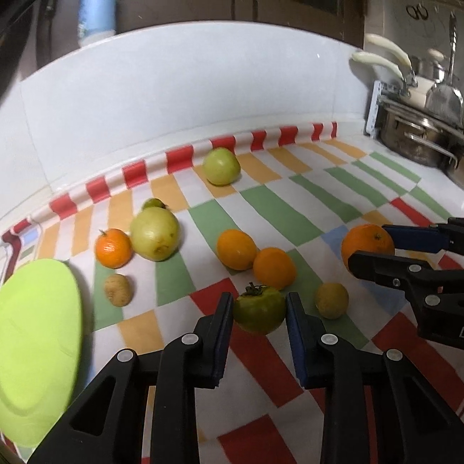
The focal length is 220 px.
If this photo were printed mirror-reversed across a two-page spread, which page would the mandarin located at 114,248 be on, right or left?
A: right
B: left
A: right
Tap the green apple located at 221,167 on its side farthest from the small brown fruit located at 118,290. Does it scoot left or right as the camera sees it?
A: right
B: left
B: left
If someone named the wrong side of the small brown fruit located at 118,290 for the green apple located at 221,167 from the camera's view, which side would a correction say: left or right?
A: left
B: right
B: right
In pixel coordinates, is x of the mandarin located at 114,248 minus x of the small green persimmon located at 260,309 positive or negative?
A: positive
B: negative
B: negative
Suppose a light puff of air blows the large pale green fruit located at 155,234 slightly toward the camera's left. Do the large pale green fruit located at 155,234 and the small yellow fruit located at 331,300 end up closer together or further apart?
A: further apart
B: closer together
A: further apart
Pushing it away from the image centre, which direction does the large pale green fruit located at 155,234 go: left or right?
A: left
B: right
A: left
